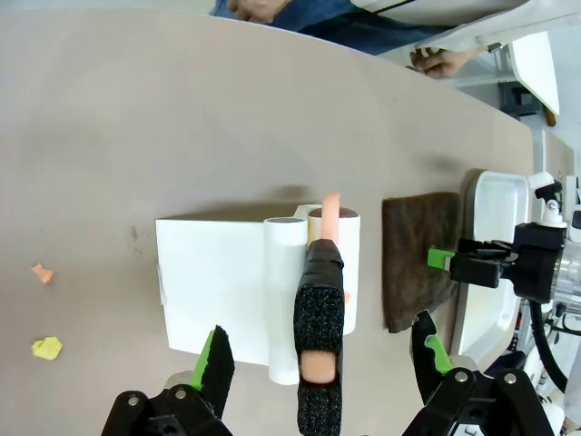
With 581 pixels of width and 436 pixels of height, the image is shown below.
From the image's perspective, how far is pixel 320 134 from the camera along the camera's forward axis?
0.296 metres

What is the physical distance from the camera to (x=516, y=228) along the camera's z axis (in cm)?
30.6

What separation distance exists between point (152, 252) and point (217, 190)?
2.70 inches

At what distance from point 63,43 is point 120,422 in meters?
0.232

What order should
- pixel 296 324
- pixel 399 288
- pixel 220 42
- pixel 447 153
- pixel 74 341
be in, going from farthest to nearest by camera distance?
pixel 447 153
pixel 399 288
pixel 220 42
pixel 74 341
pixel 296 324

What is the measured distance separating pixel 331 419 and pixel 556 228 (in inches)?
12.26

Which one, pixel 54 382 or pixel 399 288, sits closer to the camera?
pixel 54 382

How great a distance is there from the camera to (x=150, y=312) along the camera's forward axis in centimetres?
22.7

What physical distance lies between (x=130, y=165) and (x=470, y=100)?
0.502 m

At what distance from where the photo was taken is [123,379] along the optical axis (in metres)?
0.218

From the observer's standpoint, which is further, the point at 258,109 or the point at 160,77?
the point at 258,109

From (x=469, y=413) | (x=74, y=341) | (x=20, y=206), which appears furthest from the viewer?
(x=74, y=341)

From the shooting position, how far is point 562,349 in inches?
93.11

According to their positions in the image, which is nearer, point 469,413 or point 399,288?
point 469,413

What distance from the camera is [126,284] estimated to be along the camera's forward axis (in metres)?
0.215

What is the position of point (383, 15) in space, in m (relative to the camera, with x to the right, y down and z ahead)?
(0.130, -0.287, 0.383)

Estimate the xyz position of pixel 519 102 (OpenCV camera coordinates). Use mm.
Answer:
(2305, -1211, 2584)

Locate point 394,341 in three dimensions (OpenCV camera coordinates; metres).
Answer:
(0.137, 0.155, 0.399)

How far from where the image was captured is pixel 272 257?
7.44 inches

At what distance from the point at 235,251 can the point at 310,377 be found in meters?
0.101

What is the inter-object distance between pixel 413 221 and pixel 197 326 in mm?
273

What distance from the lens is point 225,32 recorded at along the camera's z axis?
0.232m

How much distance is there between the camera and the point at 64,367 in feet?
0.623
